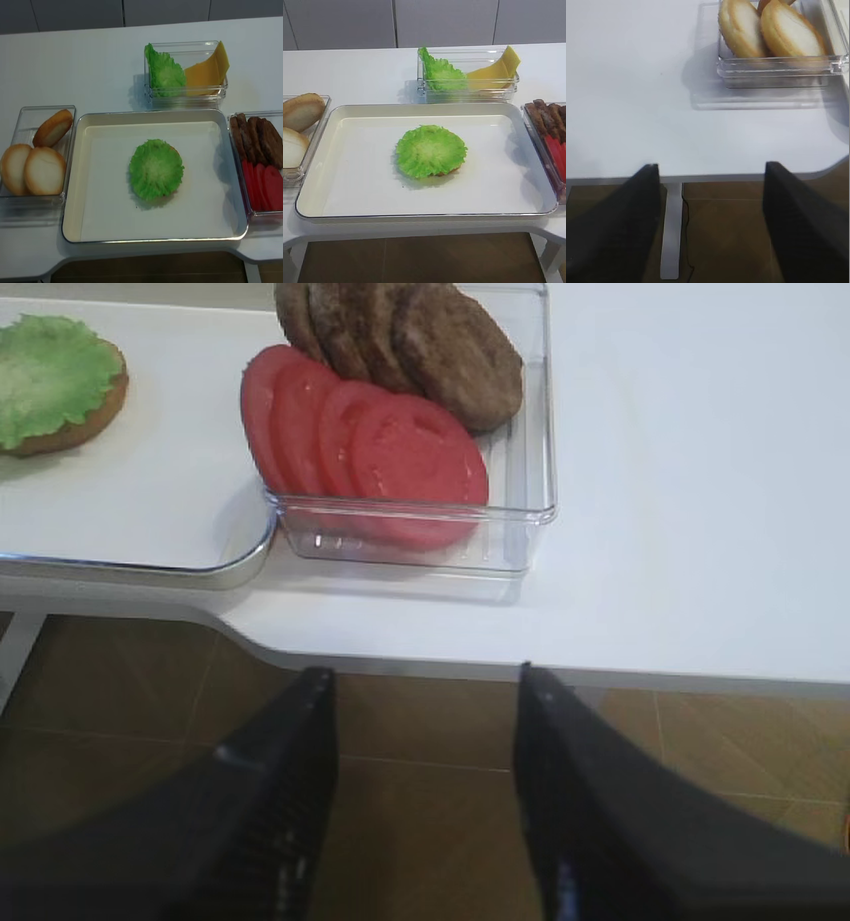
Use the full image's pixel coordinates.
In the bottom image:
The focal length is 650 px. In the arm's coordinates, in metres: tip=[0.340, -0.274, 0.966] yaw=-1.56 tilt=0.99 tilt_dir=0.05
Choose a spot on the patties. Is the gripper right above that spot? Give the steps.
Patties: pixel (427, 335)
Where the gripper would land: (447, 880)
Error right in the picture ~ -0.005 m
Error up in the picture ~ 0.260 m
Picture right, in the arm's axes = (cos(yaw), sin(yaw)) = (cos(-1.56), sin(-1.56)) = (0.011, -1.000)
Picture up, in the arm's axes = (-sin(yaw), cos(yaw)) = (1.000, 0.011)
Move = error right * picture right + error up * picture up = -0.005 * (0.011, -1.000) + 0.260 * (1.000, 0.011) = (0.260, 0.008) m
New position = tip + move = (0.340, -0.274) + (0.260, 0.008) = (0.600, -0.266) m
Distance to move = sqrt(0.260**2 + 0.008**2) = 0.260 m
Lined up (within 0.02 m)? 0.260 >= 0.02, so no
